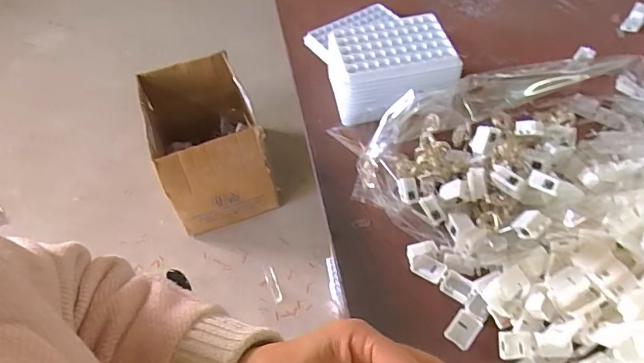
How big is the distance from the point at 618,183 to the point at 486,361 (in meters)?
0.18

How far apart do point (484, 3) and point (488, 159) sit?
15.93 inches

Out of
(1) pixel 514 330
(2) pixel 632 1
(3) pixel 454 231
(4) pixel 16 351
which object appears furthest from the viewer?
(2) pixel 632 1

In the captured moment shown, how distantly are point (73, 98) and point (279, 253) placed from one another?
1.02 m

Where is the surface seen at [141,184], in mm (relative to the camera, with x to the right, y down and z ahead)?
(-544, 9, 1413)

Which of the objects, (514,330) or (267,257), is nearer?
(514,330)

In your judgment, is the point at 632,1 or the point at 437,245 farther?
the point at 632,1

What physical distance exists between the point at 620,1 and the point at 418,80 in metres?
0.39

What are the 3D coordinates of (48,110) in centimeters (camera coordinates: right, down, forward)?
(-100.2, -25.8, 171.3)

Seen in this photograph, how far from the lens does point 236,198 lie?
1251mm

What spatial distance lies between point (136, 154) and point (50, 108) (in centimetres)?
49.0

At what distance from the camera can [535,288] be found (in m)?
0.37

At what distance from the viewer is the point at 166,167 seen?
112.4cm

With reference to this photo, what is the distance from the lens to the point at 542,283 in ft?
1.21

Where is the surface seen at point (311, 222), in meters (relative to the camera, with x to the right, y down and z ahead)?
(-0.031, 0.115, 1.335)

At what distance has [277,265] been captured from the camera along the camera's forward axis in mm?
1285

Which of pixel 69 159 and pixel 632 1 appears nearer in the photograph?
pixel 632 1

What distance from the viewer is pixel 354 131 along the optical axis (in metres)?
0.55

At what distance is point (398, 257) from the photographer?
0.43 metres

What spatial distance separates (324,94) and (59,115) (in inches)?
58.05

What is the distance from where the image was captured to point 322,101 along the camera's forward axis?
1.804 ft

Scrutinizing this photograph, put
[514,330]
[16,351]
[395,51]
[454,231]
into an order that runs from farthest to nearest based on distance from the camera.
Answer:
[395,51] > [454,231] > [514,330] > [16,351]

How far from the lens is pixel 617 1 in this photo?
660 mm
